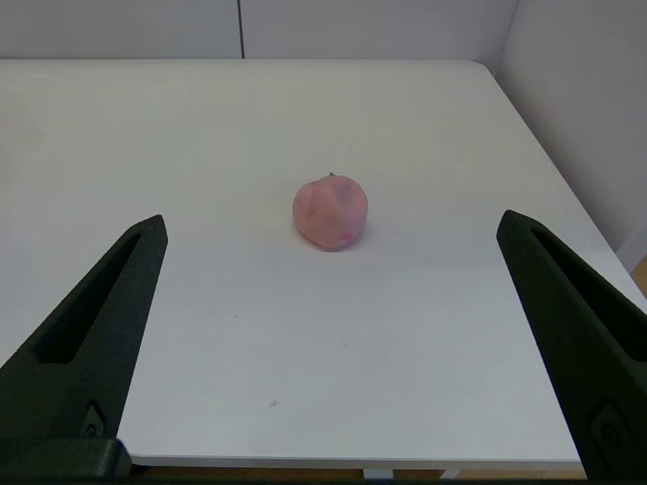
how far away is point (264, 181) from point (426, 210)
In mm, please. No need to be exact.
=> 170 mm
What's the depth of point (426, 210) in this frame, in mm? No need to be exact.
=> 437 mm
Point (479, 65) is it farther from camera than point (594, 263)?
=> yes
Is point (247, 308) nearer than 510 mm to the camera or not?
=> yes
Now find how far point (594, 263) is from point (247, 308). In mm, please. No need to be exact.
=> 302 mm
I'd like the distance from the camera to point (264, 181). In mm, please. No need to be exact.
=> 466 mm
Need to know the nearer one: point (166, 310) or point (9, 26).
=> point (166, 310)
